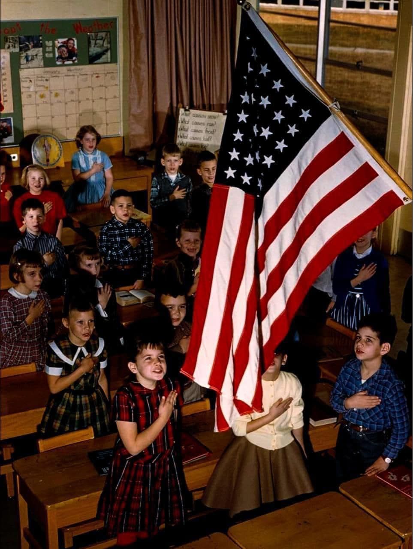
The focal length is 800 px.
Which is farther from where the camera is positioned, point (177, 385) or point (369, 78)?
point (369, 78)

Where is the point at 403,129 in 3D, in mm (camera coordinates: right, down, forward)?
(1949, -1433, 7879)

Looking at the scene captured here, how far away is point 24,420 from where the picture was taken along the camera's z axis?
164 inches

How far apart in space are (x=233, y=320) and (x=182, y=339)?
1420 millimetres

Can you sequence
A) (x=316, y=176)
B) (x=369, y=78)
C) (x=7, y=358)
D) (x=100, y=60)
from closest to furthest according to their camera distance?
(x=316, y=176)
(x=7, y=358)
(x=100, y=60)
(x=369, y=78)

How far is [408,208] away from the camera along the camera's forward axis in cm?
812

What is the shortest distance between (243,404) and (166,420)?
0.39 metres

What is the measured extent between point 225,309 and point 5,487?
2.18 metres

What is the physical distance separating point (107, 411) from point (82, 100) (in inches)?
187

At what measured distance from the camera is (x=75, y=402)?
14.1 feet

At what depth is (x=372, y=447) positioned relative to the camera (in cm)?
403

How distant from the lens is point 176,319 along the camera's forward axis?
15.4ft

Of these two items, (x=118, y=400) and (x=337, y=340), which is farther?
(x=337, y=340)

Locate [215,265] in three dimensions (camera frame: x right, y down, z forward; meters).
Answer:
(0.03, -0.04, 3.21)

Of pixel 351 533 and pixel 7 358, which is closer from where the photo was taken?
pixel 351 533

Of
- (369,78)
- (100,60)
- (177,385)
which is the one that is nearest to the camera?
(177,385)

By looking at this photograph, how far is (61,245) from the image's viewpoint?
6.05 m

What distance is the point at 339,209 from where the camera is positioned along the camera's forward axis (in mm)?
2998

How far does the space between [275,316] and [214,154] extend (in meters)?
5.25

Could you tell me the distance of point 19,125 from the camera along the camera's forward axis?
7.95 metres

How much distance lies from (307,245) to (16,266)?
2.38 meters

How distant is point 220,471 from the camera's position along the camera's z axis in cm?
382

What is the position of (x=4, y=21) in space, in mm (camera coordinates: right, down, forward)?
(-1926, -2406, 7574)
